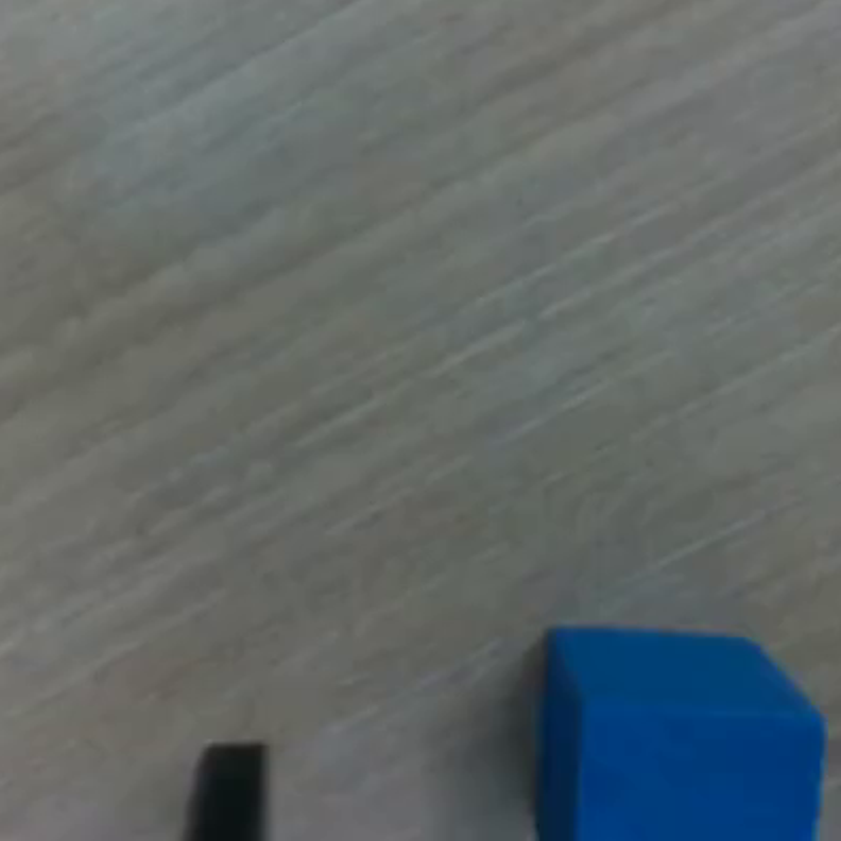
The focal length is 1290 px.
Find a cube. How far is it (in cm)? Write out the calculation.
Pixel: (676, 735)
Edge pixels: (540, 734), (825, 734)
Size in the image = 825 - 540 = 285 px
Physical size: about 3.3 cm
Depth = focal length * physical size / size in the image = 1290 * 3.3 / 285 = 14.9 cm
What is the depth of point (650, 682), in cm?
14.3
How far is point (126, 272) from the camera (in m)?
0.15
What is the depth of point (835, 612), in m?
0.16
